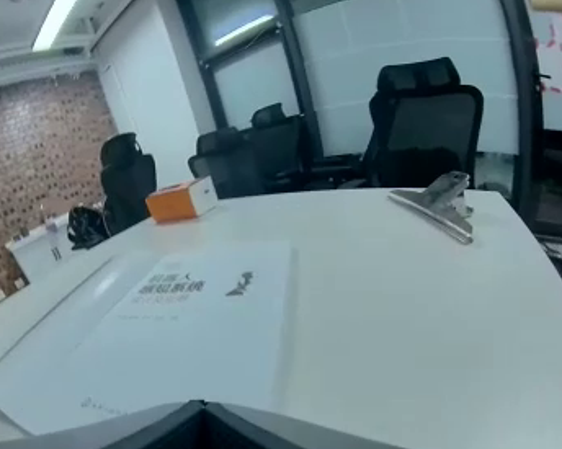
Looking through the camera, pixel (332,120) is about 2.08 m away.
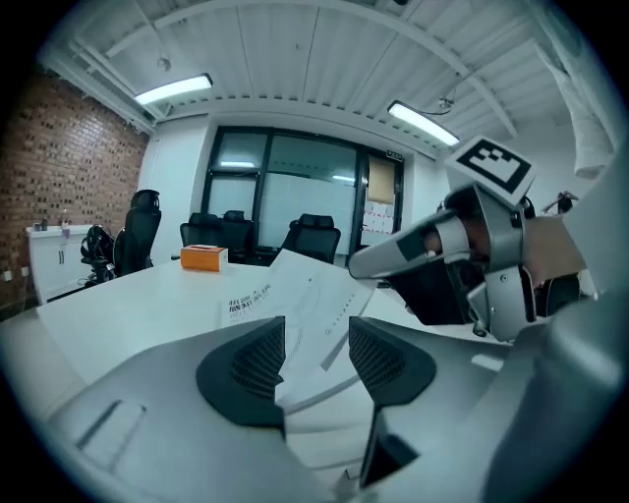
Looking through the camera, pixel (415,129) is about 1.82 m away.
